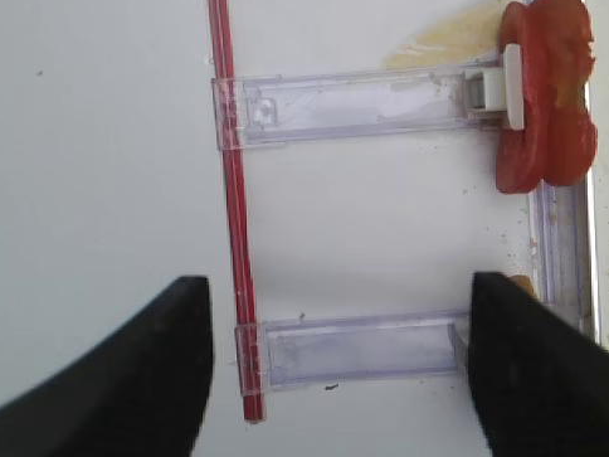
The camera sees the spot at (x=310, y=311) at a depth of 34.9 cm.
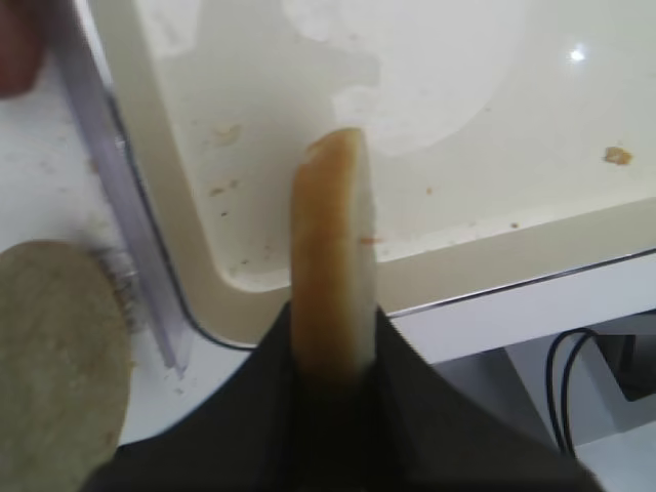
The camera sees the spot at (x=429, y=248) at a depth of 22.0 cm.
